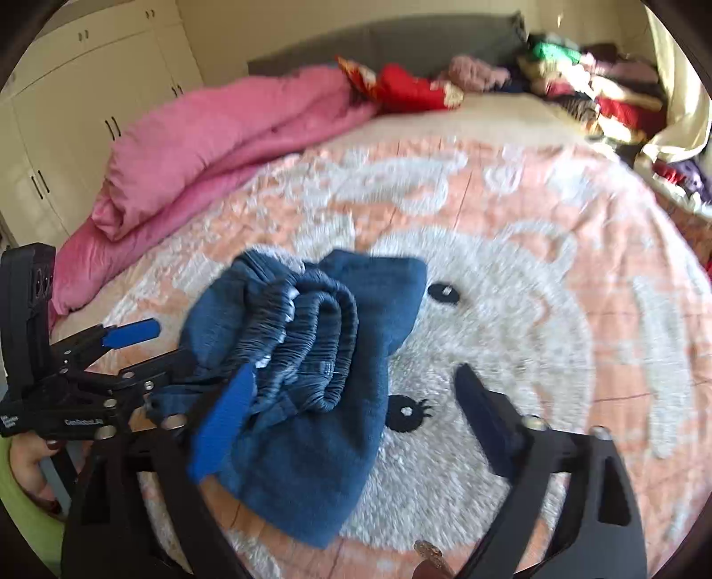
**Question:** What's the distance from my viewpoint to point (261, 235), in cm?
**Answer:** Around 36.5 cm.

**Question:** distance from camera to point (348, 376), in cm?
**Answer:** Around 16.5 cm.

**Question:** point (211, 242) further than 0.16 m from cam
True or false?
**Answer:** True.

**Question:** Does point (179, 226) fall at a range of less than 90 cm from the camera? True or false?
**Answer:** True.

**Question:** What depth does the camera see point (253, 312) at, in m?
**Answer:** Around 0.186 m.

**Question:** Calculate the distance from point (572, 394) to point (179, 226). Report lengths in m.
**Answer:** Around 0.750 m.

